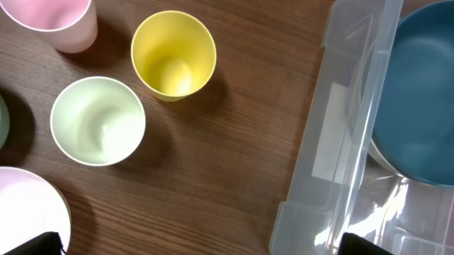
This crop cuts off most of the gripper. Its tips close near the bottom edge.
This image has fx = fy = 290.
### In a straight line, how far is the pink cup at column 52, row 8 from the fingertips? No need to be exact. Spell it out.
Three hundred thirty-three millimetres

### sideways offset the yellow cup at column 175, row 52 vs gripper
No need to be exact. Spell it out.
Left: thirty millimetres

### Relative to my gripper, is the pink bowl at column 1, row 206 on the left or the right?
Left

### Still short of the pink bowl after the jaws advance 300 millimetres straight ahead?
Nope

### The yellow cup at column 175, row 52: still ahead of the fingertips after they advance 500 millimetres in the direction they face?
Nope

